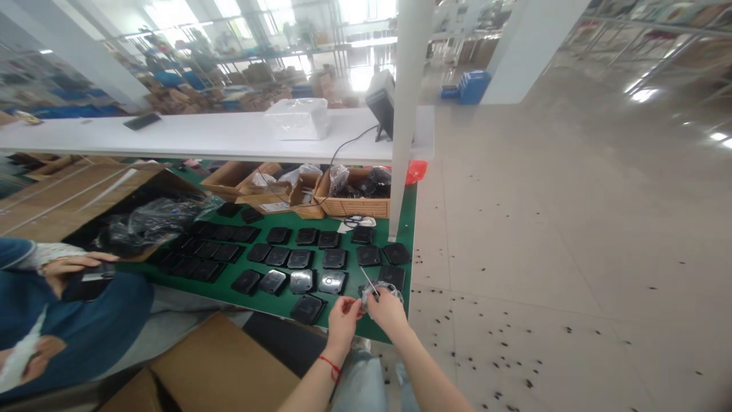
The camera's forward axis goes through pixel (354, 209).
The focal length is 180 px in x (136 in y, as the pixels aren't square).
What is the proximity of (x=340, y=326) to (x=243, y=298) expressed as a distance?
44.6cm

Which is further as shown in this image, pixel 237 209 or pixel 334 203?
pixel 237 209

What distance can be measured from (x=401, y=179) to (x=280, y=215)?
706 millimetres

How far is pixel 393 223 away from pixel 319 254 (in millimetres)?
348

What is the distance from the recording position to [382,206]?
0.66 m

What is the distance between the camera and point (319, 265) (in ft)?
2.29

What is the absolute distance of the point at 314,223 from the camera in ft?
2.70

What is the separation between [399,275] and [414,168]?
58.1cm

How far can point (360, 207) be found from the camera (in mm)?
707

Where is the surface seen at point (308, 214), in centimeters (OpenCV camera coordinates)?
(-19.5, 2.9, 76.5)

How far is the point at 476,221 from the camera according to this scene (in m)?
1.52

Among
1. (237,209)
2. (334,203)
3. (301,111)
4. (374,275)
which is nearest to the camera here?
(301,111)

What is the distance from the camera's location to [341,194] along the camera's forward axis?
0.86m

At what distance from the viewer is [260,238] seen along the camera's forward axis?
0.78 m

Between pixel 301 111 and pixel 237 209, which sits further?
pixel 237 209

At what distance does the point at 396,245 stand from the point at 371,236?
0.10 meters

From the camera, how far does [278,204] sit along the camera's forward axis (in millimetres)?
840

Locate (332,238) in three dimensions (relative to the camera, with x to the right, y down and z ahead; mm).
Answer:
(-87, 158, 722)

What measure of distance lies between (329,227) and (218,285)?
0.49 meters

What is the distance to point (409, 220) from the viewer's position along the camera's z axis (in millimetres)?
765

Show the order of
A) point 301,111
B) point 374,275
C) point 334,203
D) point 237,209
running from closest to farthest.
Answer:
point 301,111
point 374,275
point 334,203
point 237,209

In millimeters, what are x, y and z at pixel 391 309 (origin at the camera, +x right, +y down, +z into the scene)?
(81, 296, 402)
